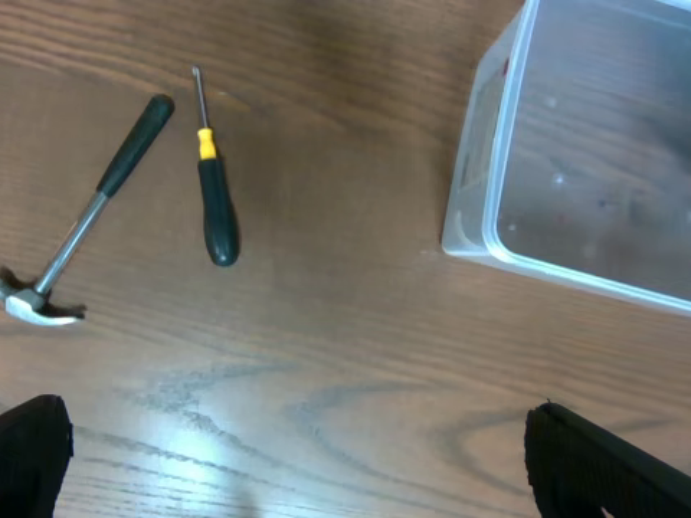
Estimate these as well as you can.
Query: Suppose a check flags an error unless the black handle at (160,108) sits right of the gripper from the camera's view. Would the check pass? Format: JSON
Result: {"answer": "no"}
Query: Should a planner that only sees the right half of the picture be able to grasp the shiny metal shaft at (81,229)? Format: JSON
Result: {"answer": "no"}
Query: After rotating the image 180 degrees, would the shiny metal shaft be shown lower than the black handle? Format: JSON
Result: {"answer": "no"}
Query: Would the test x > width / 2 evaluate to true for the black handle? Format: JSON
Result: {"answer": "no"}
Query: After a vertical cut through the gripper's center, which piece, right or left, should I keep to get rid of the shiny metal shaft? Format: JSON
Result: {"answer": "right"}
